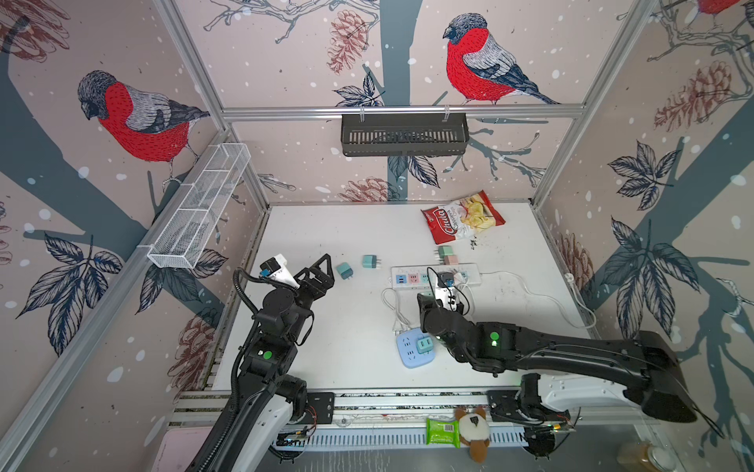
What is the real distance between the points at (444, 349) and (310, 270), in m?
0.332
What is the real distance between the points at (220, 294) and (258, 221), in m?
0.378
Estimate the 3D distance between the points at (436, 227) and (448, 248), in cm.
9.6
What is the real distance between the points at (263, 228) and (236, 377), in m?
0.743
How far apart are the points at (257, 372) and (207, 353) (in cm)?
51.2
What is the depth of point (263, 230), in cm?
116.3
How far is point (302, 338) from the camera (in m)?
0.636
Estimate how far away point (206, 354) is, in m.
0.890
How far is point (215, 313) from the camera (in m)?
0.942
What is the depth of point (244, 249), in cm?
115.2
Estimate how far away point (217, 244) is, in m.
0.964
